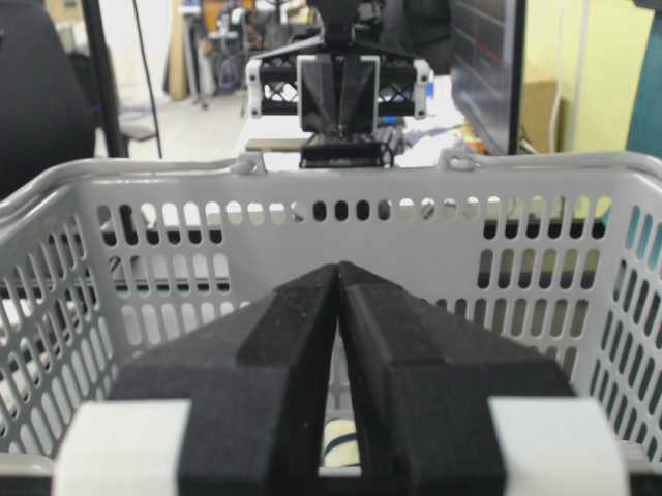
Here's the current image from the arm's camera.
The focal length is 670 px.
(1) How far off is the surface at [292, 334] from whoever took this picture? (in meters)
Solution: 0.107 meters.
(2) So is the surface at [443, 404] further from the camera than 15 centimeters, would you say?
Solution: No.
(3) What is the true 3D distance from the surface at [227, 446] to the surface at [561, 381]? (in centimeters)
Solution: 4.1 centimeters.
